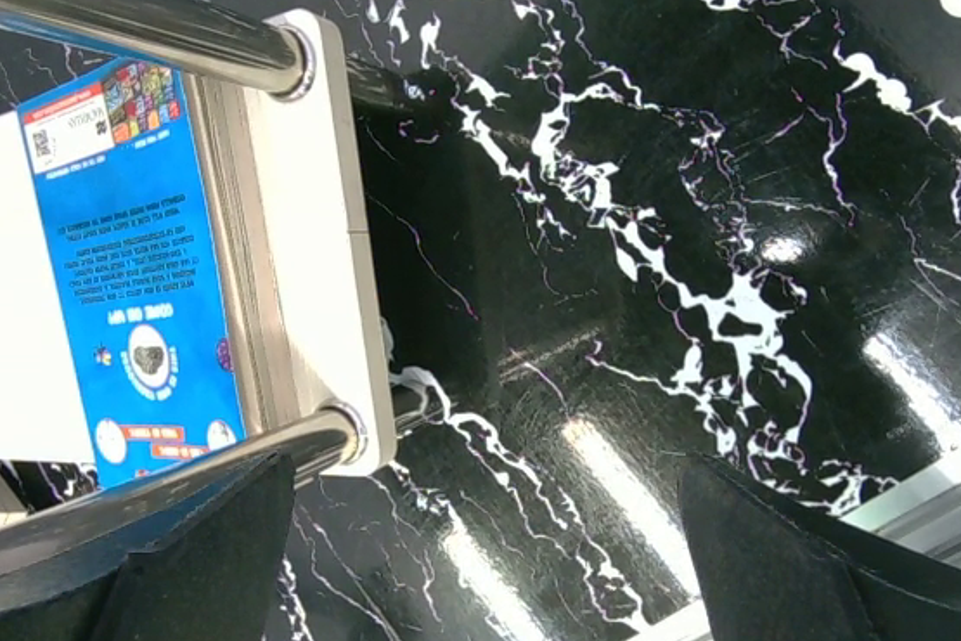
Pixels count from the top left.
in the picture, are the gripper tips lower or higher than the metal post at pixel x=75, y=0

lower

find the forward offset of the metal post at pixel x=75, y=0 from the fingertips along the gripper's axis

126 mm

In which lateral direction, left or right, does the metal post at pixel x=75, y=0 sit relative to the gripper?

left

